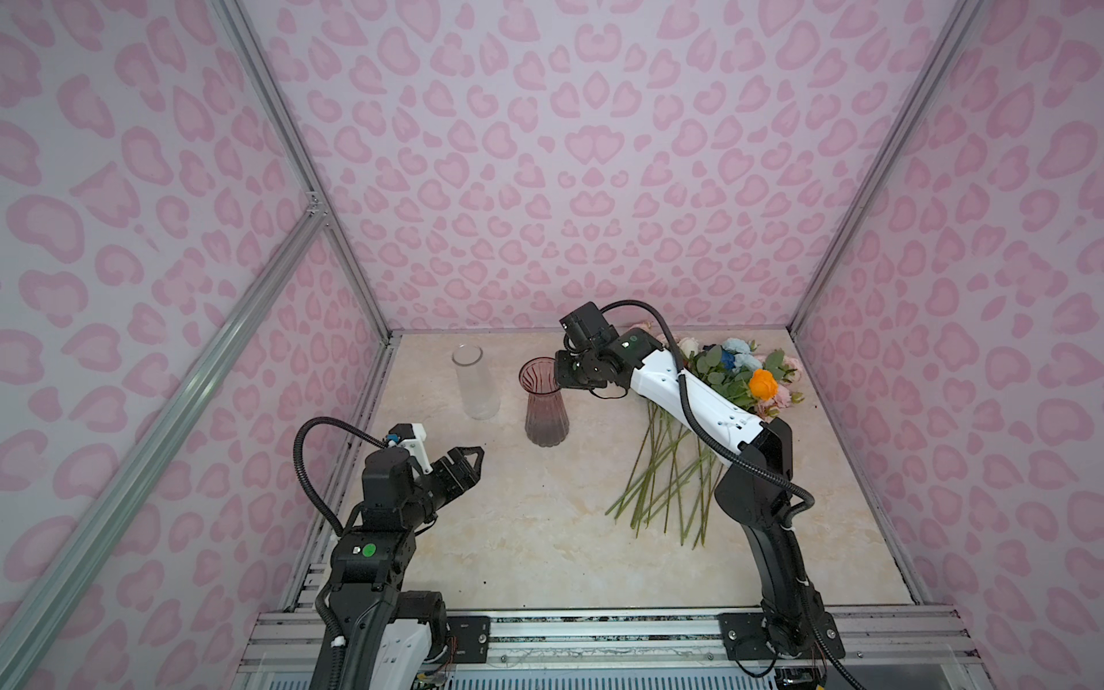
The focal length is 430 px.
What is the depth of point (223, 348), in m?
0.666
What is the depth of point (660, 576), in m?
0.822
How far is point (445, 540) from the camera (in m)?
0.866
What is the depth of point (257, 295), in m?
0.744
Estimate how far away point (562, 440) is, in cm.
99.4
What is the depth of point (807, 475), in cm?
94.8
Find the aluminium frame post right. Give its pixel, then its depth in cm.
(832, 263), 106.6 cm
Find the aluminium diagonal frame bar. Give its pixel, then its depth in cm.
(138, 460), 54.1 cm
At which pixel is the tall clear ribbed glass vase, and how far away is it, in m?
(467, 355), 0.921 m
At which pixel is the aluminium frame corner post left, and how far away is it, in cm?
(280, 118), 80.7 cm
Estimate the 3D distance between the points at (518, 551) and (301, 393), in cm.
56.4
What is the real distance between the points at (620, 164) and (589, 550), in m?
0.804
